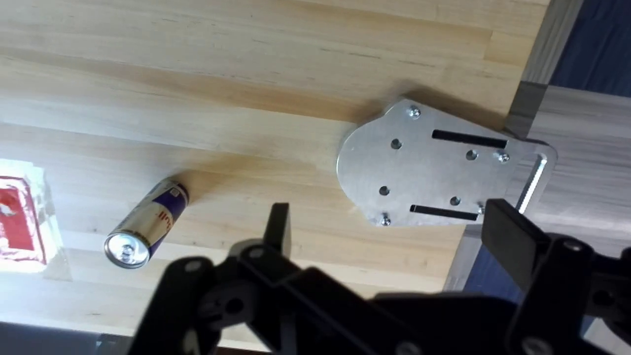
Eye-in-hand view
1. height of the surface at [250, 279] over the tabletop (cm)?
It's 37.6 cm up.
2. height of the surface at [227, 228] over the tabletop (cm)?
It's 0.0 cm up.
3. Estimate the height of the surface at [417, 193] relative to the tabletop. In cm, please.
It's 2.0 cm up.
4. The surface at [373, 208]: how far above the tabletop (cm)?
Its height is 2.0 cm.
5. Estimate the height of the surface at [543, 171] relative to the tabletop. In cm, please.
It's 1.7 cm up.
